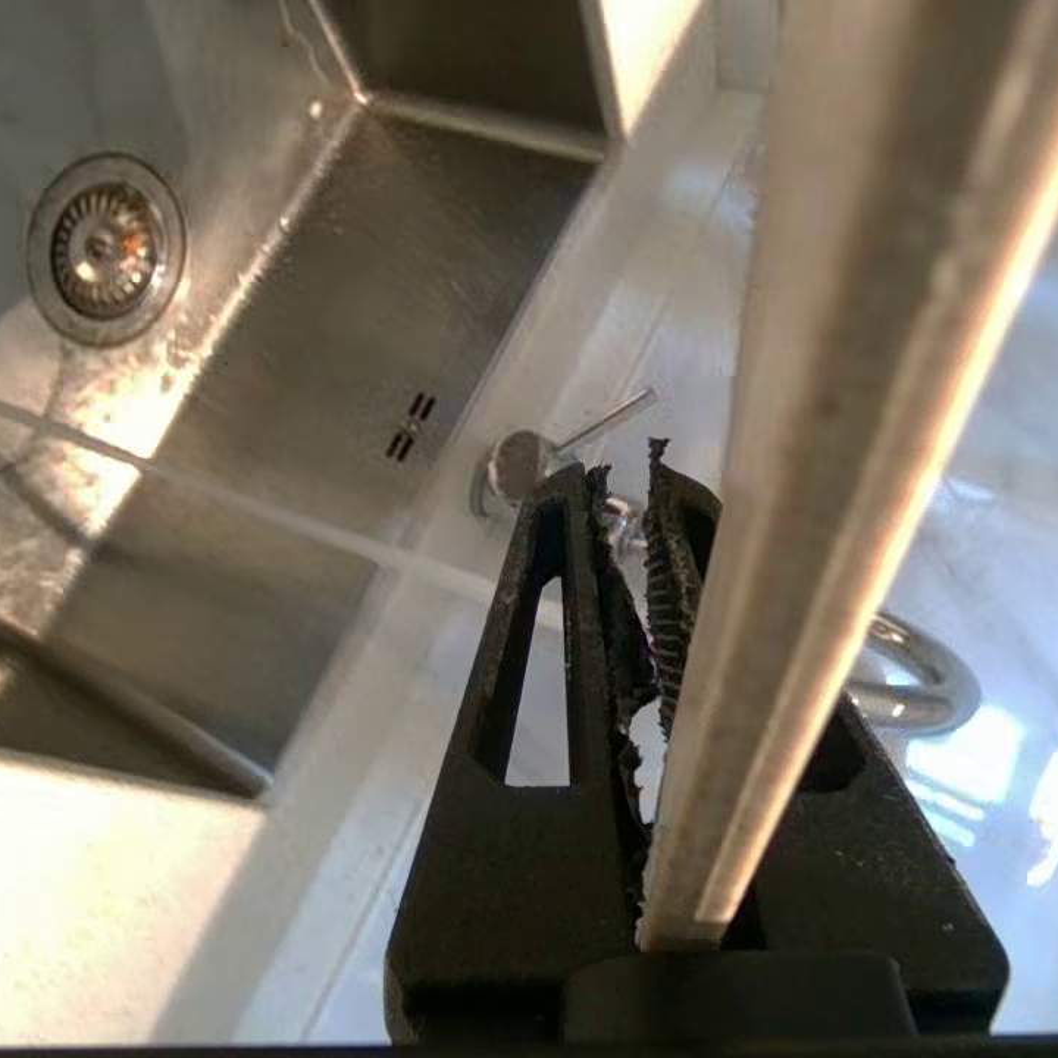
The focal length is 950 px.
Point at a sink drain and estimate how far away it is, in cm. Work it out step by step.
Pixel: (105, 252)
Edge pixels: (105, 155), (105, 344)
Span in the image = 344 - 155 = 189 px
Actual span: about 11.4 cm
Distance = focal length * actual span / span in the image = 950 * 11.4 / 189 = 57.3 cm
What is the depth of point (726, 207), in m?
0.756
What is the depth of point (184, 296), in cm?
64.6
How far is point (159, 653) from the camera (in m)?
0.617
